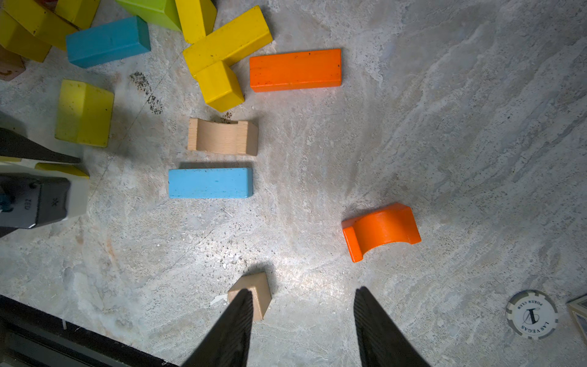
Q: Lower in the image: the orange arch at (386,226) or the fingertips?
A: The fingertips
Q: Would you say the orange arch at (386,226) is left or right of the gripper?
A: Right
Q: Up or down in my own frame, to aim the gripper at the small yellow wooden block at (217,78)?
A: Up
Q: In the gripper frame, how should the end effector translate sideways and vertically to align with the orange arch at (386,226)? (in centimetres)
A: Right by 8.3 cm, then down by 3.2 cm
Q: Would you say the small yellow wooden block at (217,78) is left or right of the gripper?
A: Left
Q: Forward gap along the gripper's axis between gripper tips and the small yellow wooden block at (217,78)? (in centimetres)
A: 15.0 cm
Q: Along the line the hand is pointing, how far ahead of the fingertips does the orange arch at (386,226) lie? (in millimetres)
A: 93 mm
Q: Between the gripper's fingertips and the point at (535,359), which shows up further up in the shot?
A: The gripper's fingertips
